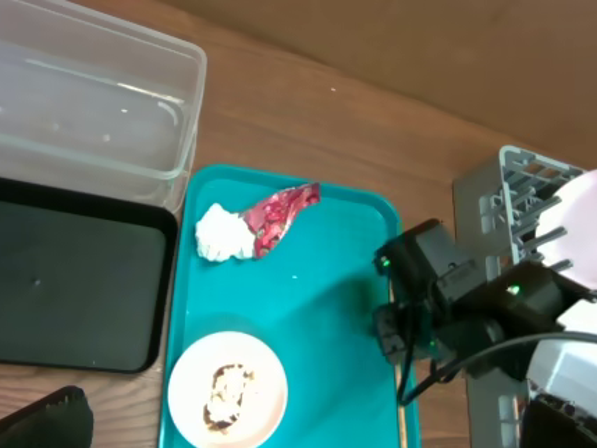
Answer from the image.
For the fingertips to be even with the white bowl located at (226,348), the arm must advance 0.32 meters.
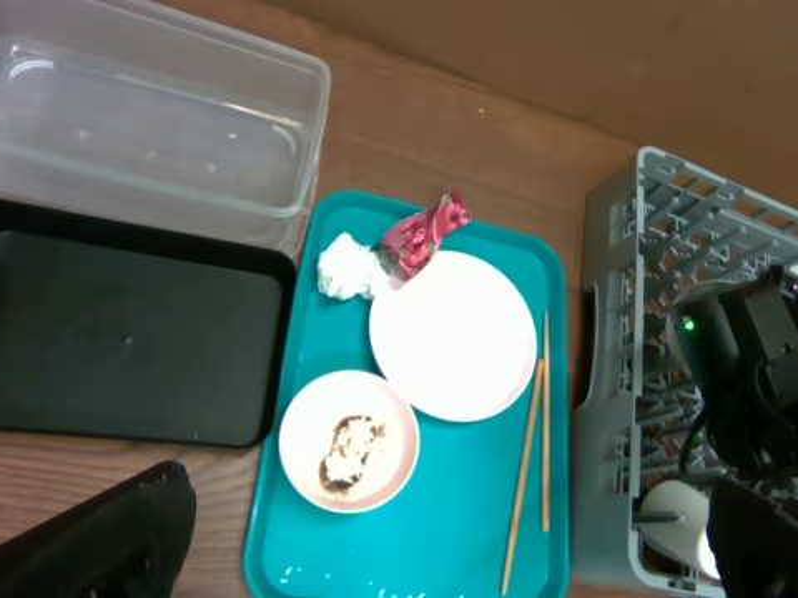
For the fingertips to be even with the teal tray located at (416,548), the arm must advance 0.27 meters.
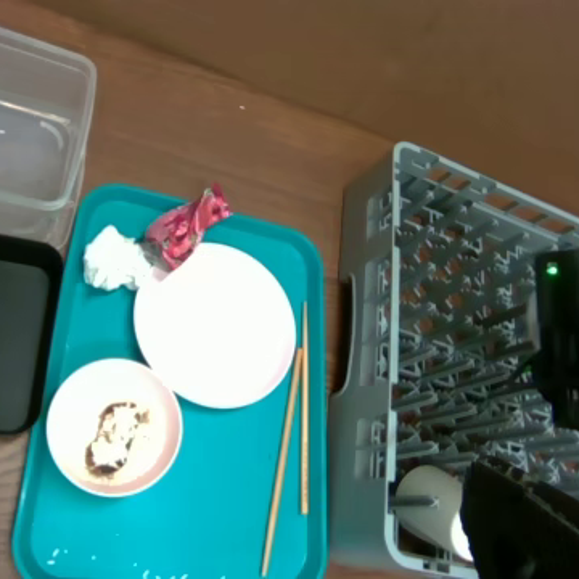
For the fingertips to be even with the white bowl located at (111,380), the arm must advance 0.33 meters.
